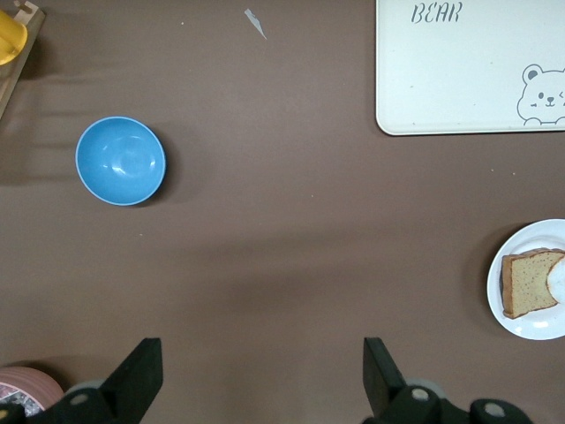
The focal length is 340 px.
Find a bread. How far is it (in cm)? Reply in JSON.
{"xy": [526, 293], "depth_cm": 59.8}
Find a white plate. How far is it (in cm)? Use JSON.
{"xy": [544, 324], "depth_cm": 62.7}
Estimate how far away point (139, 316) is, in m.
0.610
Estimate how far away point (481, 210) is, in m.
0.607
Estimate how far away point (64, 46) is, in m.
0.536
